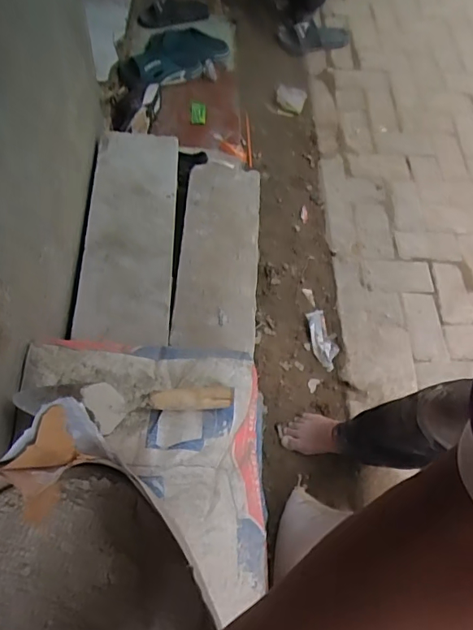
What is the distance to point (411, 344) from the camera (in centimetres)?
124.9

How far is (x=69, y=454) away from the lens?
12.82 inches

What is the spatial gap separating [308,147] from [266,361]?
0.739m

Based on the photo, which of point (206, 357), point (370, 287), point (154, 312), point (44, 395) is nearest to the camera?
point (44, 395)

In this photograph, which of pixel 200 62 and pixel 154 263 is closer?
pixel 154 263

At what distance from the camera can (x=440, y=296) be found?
132.0 centimetres

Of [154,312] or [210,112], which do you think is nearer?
[154,312]

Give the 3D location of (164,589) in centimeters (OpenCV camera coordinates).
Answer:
(-5.3, 20.4, 35.4)

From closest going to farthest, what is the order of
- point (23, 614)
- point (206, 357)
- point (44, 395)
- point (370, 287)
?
point (23, 614) < point (44, 395) < point (206, 357) < point (370, 287)

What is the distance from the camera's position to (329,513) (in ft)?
3.301

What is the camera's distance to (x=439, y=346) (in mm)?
1255

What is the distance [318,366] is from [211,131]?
2.582 ft

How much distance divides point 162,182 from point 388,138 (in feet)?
2.601

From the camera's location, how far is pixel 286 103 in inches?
62.14

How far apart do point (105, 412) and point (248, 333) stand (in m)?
0.469

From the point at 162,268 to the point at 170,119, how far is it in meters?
0.631

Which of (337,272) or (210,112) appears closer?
(337,272)

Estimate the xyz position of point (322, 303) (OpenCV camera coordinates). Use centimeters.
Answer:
(23.0, -3.2, 128.1)

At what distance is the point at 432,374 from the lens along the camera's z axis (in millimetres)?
1220

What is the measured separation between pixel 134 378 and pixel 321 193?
0.916m

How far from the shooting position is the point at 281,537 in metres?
0.991

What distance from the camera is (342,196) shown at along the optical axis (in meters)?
1.436

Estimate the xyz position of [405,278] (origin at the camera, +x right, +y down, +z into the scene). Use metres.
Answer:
(0.470, -0.103, 1.332)
